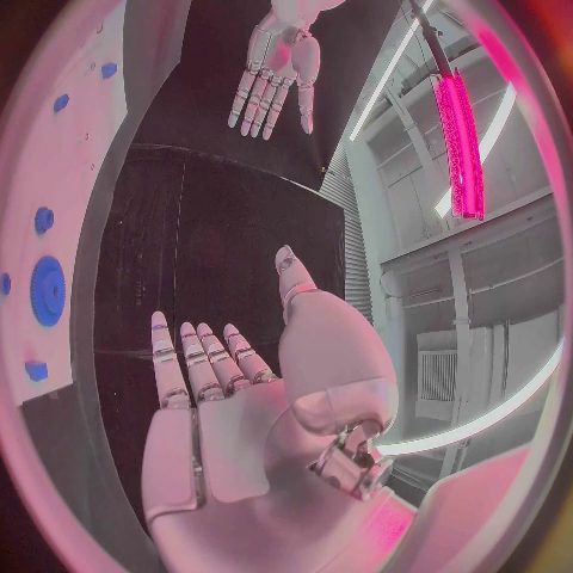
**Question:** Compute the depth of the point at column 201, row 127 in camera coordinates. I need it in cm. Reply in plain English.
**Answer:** Seen from the camera, the point at column 201, row 127 lies at a depth of 57.4 cm.

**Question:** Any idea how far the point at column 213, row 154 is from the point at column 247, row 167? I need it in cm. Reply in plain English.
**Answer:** The Euclidean distance from the point at column 213, row 154 to the point at column 247, row 167 measures 17.6 cm.

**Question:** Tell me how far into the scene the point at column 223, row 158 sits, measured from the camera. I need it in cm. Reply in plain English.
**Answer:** Seen from the camera, the point at column 223, row 158 lies at a depth of 64.1 cm.

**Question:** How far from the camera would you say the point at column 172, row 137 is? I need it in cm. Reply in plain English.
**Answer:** The point at column 172, row 137 lies at roughly 51.6 cm from the camera.

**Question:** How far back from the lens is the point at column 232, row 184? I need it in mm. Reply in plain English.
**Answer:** The depth of the point at column 232, row 184 is 654 mm.

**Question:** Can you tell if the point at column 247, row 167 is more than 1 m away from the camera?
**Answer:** No

